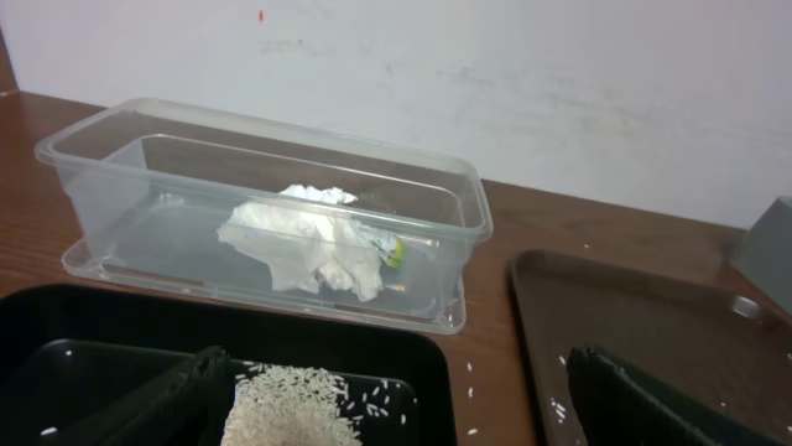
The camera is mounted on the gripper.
Prompt: Need the left-right offset of the black tray near column 92, row 340 wrt the fingertips. [metres] No need to be exact.
Response: left by 0.20

Prompt: Does the TCP fall short of the black tray near column 92, row 340 after 0.3 meters along its heading? (yes/no)
Response: No.

